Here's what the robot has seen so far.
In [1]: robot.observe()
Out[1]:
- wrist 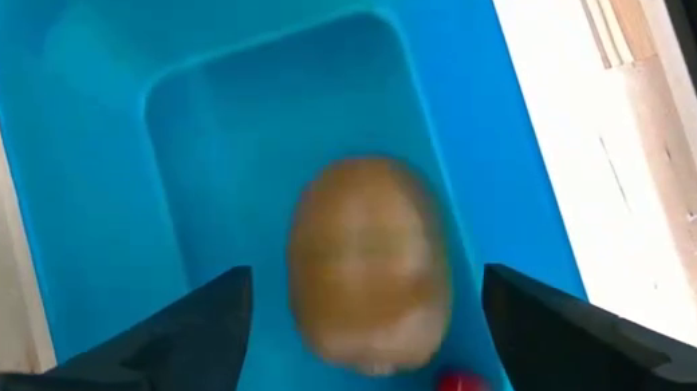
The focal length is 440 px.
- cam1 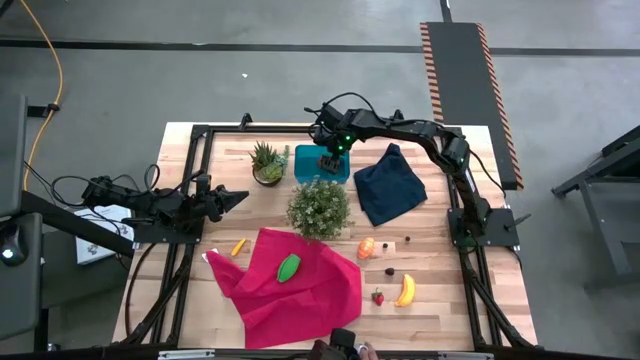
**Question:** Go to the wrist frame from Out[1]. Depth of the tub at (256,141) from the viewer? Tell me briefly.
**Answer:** Roughly 17.1 cm from the viewpoint.

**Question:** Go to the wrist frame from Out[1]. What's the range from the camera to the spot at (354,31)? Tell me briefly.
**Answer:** Roughly 17.3 cm from the viewpoint.

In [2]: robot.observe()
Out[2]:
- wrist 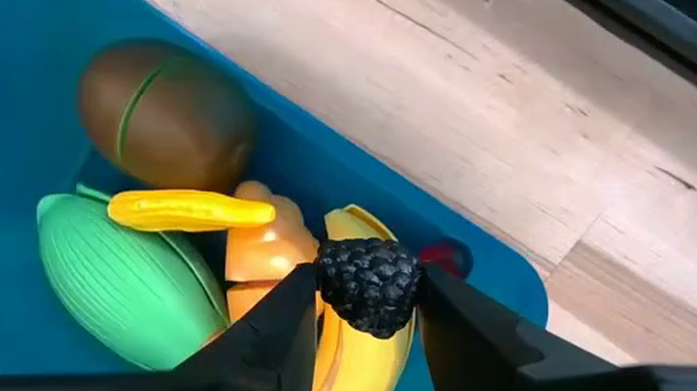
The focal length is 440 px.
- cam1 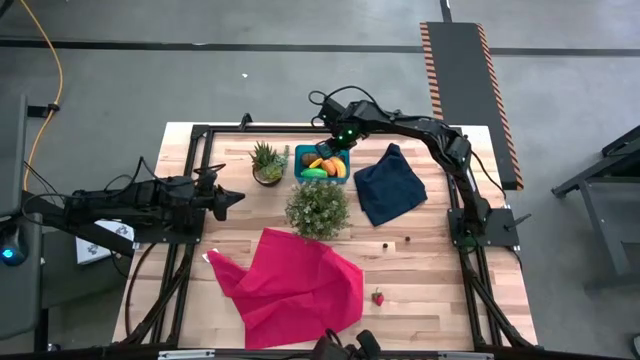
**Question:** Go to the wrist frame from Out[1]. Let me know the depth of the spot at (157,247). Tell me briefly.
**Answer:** 15.7 cm from the camera.

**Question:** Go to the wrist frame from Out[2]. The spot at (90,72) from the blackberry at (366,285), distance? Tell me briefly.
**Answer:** Somewhere around 12.4 cm.

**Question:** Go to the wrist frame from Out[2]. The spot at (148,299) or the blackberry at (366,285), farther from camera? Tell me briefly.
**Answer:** The spot at (148,299).

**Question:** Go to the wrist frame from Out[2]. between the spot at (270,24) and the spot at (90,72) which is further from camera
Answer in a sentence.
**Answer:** I think the spot at (270,24).

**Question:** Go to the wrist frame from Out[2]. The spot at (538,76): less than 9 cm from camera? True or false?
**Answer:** False

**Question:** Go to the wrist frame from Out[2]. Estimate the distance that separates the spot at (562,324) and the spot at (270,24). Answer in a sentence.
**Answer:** I get 17.3 cm.

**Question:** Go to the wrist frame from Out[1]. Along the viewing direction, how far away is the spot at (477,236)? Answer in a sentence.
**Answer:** It's roughly 16.0 cm from the lens.

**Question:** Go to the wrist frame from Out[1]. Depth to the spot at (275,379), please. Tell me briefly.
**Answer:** Roughly 16.4 cm.

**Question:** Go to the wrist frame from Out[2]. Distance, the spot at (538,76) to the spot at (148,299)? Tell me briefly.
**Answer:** About 17.0 cm, straight-line.

